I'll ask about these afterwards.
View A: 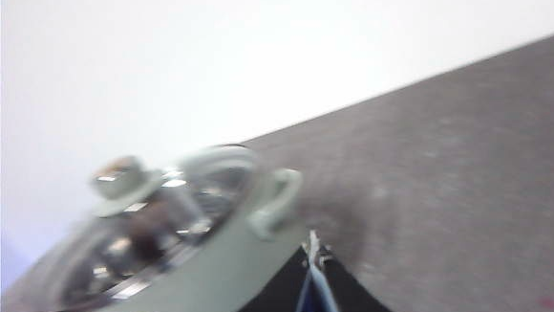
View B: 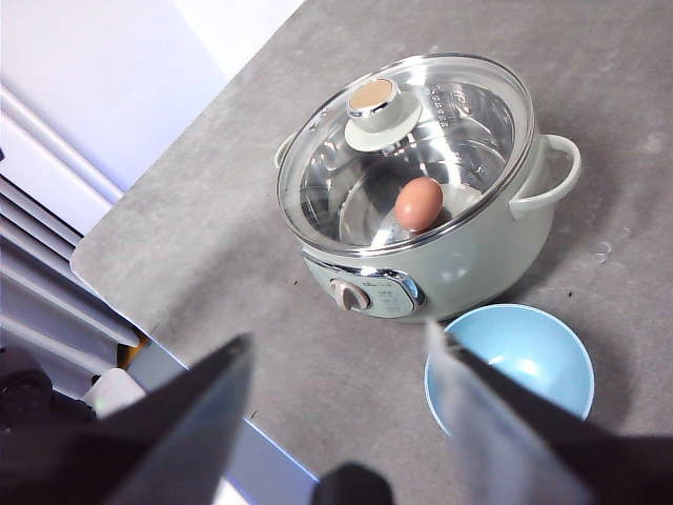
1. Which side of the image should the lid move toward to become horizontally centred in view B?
left
